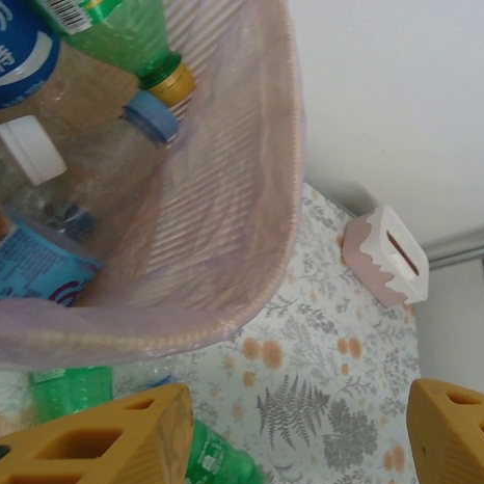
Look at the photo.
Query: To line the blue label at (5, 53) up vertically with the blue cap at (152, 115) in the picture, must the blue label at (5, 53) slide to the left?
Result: No
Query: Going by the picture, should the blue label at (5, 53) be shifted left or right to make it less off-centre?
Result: Right
